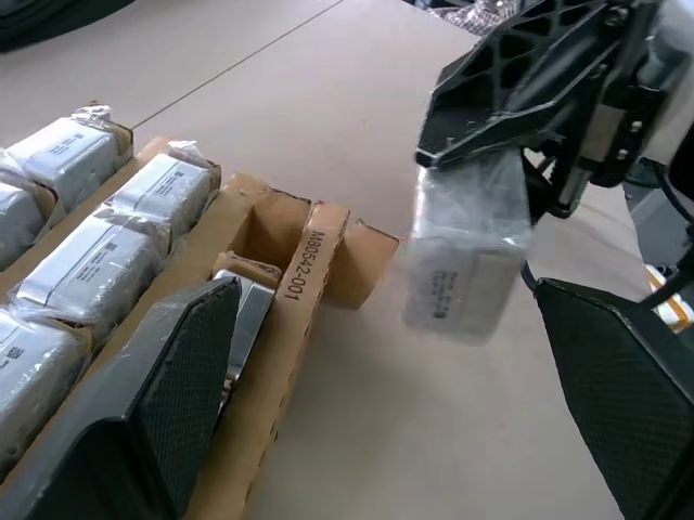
Prompt: Along the viewing direction, how far away is the tray located at x=293, y=272?
Options: 17.7 cm | 27.9 cm | 11.3 cm | 7.2 cm
Response: 17.7 cm

Prompt: Ranking the spot at x=149, y=284 and the spot at x=368, y=125 by distance from the camera, which comes out farther?
Options: the spot at x=149, y=284 | the spot at x=368, y=125
Response: the spot at x=368, y=125

Prompt: Distance from the tray located at x=293, y=272 to the spot at x=368, y=125?
Options: 5.1 cm | 10.4 cm | 42.9 cm | 21.1 cm
Response: 21.1 cm

Prompt: distance from the spot at x=246, y=296 to the spot at x=274, y=351?
Response: 2.4 cm.

Prompt: What's the distance from my viewpoint to the spot at x=113, y=374?
Options: 6.1 cm | 3.5 cm | 10.9 cm | 19.3 cm
Response: 6.1 cm

Prompt: Which is at a greater distance from the camera, the spot at x=617, y=456 or the spot at x=246, y=296?
Options: the spot at x=246, y=296 | the spot at x=617, y=456
Response: the spot at x=246, y=296

